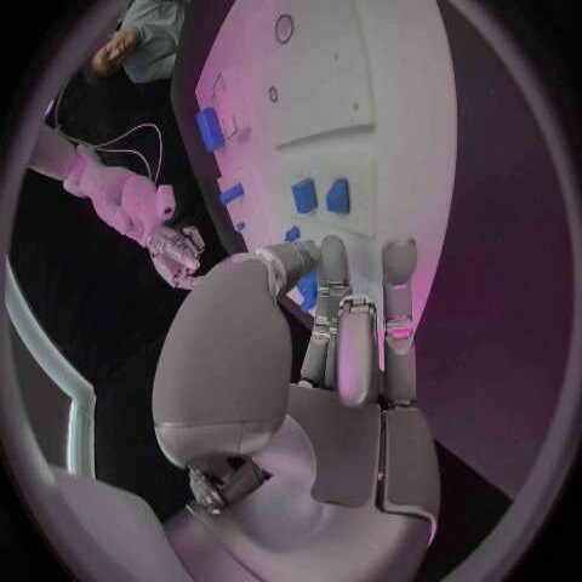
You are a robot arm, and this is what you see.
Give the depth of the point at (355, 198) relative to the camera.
~116 millimetres.
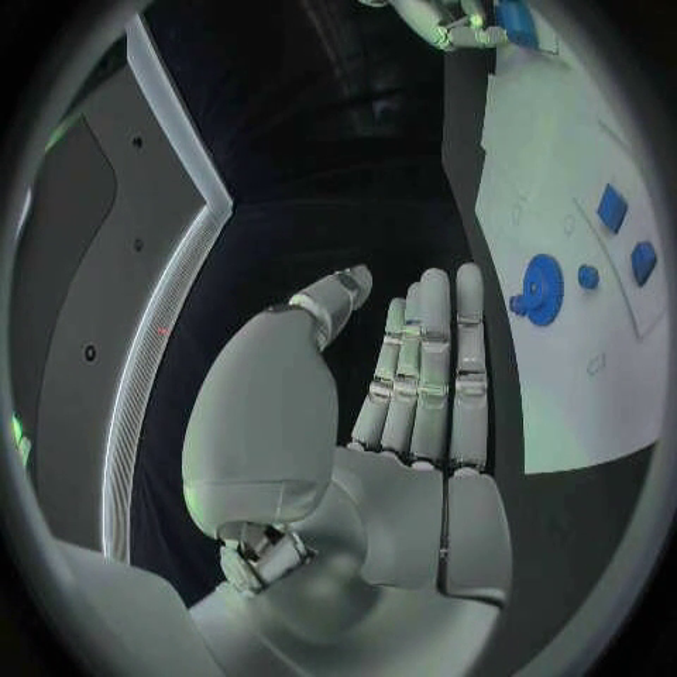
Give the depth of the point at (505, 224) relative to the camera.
~209 millimetres.
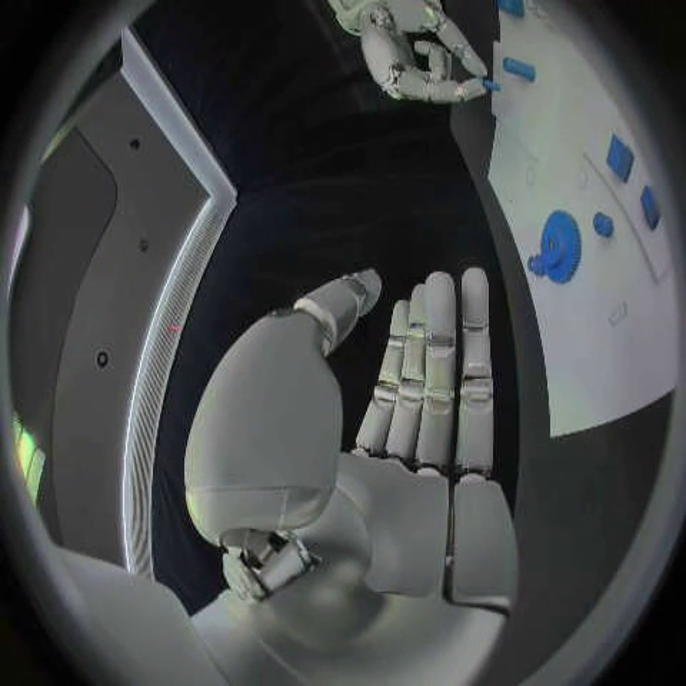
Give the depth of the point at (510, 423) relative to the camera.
~239 millimetres.
